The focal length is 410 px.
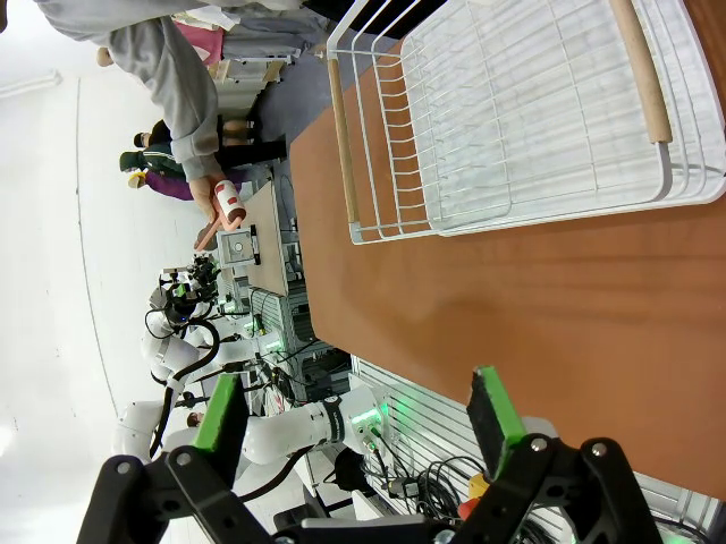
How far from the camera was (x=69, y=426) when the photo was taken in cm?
274.3

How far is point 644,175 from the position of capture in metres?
0.299

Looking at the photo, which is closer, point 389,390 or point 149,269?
point 389,390

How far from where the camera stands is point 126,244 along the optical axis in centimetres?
306.0

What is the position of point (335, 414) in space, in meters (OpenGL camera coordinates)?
(-0.076, -0.358, -1.055)

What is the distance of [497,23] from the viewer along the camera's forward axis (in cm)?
41.2

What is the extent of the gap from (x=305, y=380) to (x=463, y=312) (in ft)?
6.034

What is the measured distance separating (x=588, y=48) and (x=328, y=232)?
30.24 inches

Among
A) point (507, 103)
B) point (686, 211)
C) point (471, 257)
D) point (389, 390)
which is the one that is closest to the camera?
point (686, 211)

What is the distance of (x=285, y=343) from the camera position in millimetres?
2133

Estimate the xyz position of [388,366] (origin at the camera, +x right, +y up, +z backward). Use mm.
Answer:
(50, -176, -820)

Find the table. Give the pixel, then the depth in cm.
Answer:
(511, 307), 49.0 cm

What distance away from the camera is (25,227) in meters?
2.623

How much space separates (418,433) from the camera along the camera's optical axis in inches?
37.18

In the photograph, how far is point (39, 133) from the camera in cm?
264.9

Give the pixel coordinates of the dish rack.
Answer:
(511, 112)

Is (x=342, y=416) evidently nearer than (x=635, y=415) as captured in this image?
No

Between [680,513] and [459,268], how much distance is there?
46.6cm

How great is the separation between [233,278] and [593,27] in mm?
2769
